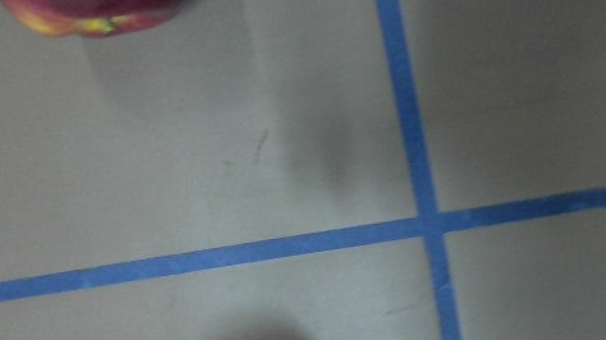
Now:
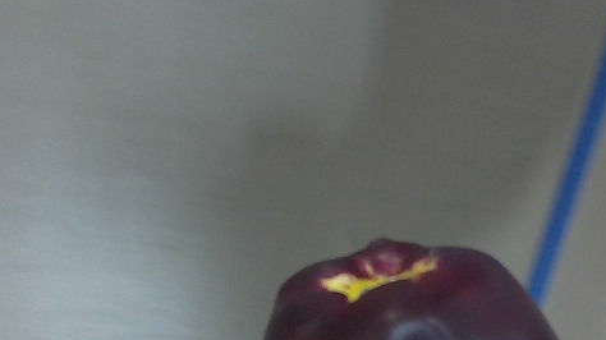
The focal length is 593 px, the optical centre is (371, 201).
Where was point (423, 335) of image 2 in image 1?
out of view
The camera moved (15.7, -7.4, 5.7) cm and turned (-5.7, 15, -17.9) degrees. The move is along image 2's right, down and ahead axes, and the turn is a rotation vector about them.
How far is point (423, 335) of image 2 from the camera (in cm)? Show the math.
Same point in image 1: out of view, so can't triangulate
Depth by eye ≈ 15.1 cm
